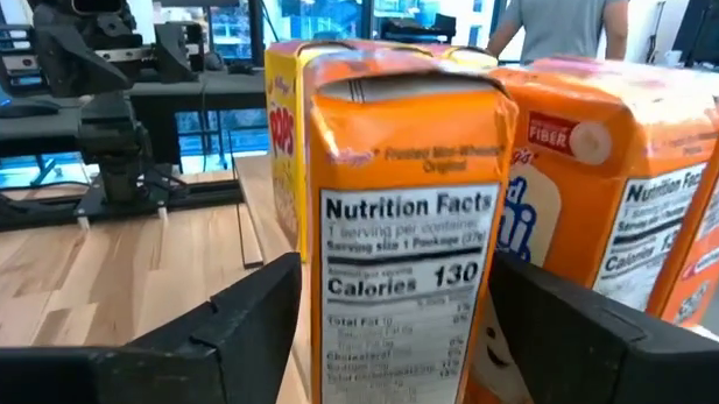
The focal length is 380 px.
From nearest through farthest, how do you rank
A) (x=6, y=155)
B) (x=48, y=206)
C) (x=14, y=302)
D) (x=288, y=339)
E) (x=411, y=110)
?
(x=411, y=110) → (x=288, y=339) → (x=14, y=302) → (x=48, y=206) → (x=6, y=155)

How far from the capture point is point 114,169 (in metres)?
0.575

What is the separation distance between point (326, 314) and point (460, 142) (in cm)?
4.5

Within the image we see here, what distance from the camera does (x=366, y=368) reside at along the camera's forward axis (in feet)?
0.286

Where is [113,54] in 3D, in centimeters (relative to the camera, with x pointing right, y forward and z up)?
(-24.3, 37.0, 14.6)

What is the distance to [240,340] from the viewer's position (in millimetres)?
67

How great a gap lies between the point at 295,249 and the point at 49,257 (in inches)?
17.42

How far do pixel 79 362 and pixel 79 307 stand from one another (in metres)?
0.471

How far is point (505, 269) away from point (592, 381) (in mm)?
34

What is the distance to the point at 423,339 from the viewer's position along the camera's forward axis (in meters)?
0.087

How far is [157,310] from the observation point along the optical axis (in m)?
0.407

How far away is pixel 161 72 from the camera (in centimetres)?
38.5

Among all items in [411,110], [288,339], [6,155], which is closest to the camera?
[411,110]

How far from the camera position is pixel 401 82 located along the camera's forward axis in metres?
0.071

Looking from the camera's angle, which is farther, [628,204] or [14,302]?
[14,302]

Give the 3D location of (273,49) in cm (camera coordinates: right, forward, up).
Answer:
(-5.3, 23.1, 9.4)

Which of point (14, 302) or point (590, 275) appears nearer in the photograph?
point (590, 275)

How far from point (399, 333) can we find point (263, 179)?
0.301 metres

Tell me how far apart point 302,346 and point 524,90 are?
143 mm

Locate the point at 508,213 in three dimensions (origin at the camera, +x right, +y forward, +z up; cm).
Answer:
(3.9, 9.7, -0.3)

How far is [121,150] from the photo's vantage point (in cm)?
56.0

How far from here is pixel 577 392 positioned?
0.068m

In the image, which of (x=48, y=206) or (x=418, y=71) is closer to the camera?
(x=418, y=71)
